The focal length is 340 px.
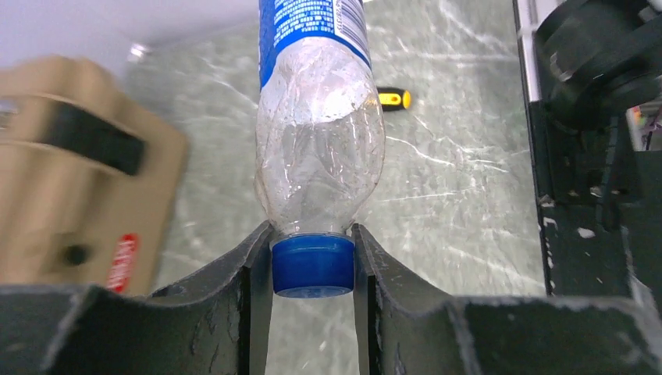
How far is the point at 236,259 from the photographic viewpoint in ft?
0.321

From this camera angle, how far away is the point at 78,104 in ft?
1.191

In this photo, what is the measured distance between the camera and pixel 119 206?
428mm

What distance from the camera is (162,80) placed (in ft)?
2.074

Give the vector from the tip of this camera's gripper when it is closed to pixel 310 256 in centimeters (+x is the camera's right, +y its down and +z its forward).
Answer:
(-0.1, 0.6, -3.3)

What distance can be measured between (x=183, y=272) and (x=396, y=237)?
0.305 m

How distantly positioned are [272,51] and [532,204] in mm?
316

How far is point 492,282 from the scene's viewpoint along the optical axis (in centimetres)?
33.5

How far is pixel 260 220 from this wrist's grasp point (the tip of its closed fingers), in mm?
321

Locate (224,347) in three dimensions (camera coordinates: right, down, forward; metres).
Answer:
(-0.022, 0.033, 0.070)

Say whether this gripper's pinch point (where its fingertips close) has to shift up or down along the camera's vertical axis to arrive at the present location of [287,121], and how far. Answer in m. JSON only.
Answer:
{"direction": "up", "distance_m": 0.043}

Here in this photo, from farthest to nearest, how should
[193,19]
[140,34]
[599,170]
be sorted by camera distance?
[140,34] > [193,19] > [599,170]

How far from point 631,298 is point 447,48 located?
1.081ft

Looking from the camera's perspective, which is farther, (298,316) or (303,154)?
(298,316)

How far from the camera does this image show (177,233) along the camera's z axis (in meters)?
0.504

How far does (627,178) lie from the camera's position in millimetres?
310

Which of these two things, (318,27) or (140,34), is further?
(140,34)

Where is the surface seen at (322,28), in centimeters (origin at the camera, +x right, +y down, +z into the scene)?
(-0.3, -6.4, 13.4)

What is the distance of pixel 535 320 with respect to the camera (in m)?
0.033

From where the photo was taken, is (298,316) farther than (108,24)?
No

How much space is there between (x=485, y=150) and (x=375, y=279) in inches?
13.36

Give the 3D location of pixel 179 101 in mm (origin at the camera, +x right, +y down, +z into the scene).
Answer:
(-266, -155, 594)

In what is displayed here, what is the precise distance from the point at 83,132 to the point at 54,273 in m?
0.152

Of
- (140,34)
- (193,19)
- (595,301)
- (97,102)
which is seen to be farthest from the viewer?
(140,34)

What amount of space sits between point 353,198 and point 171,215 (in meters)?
0.464

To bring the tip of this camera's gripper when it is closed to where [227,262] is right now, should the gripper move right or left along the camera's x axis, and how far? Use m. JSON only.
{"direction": "left", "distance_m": 0.023}

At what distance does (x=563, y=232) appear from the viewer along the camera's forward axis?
0.324 meters
